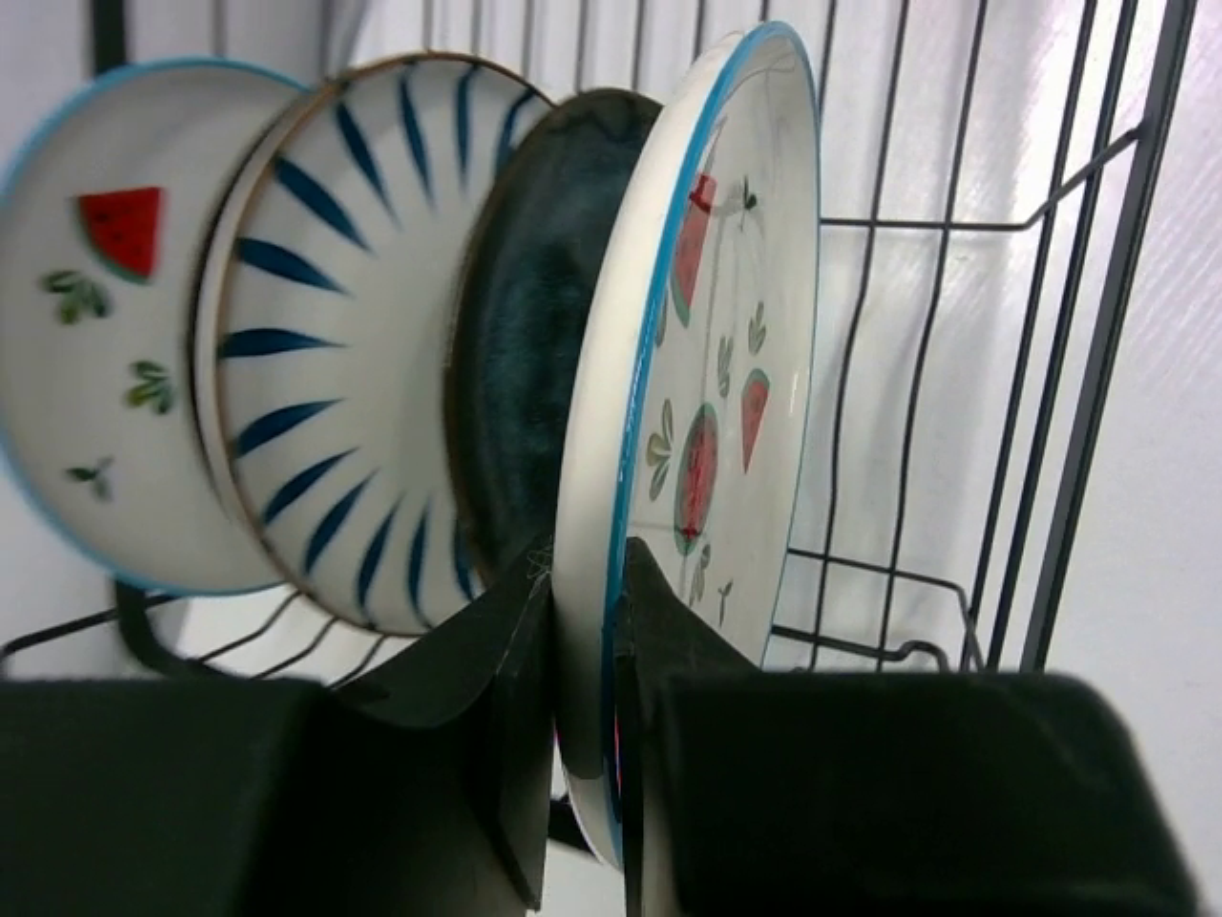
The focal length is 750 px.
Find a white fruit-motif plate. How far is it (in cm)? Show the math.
Position in the image: (111, 191)
Opposite edges: (130, 581), (154, 64)
Apparent size = sqrt((154 - 130)^2 + (581 - 64)^2) = 518 px
Real size: about 17.5 cm
Depth = focal length * real size / apparent size = 750 * 17.5 / 518 = 25.3 cm
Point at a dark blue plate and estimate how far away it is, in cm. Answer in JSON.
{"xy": [545, 224], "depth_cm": 21.9}
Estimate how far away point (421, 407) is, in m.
0.263
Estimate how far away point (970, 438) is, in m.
0.306
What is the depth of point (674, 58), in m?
0.320
